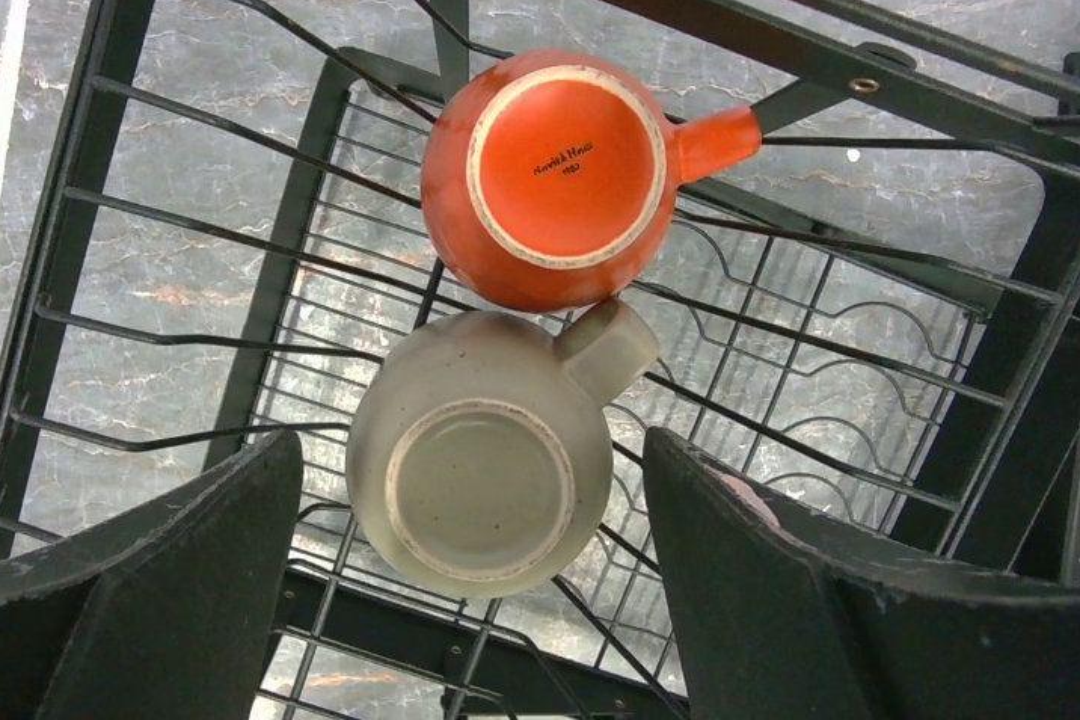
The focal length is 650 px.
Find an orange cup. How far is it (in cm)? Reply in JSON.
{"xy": [558, 157], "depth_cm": 12.6}
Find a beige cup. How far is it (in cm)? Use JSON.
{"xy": [478, 436], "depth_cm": 13.3}
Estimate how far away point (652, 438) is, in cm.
13.9
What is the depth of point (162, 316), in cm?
38.0
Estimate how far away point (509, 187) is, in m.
0.13
